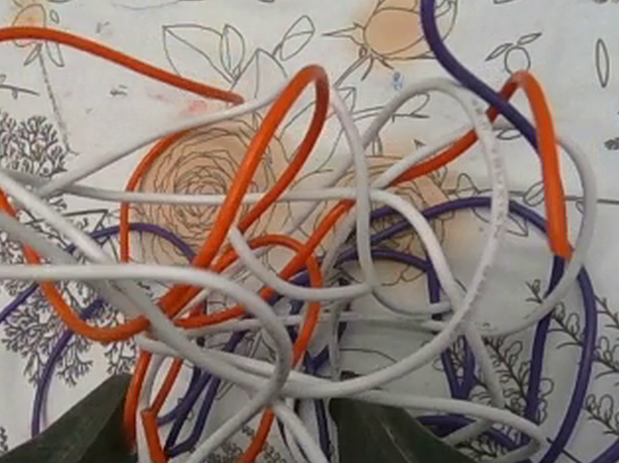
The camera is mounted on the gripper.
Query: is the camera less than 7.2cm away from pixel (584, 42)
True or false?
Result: False
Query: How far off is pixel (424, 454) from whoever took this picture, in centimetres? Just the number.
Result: 10.1
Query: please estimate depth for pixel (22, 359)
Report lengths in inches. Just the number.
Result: 7.5
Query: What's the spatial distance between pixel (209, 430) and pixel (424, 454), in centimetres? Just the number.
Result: 7.5
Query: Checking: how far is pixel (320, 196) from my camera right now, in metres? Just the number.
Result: 0.153
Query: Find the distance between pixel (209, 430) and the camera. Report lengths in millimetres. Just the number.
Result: 164
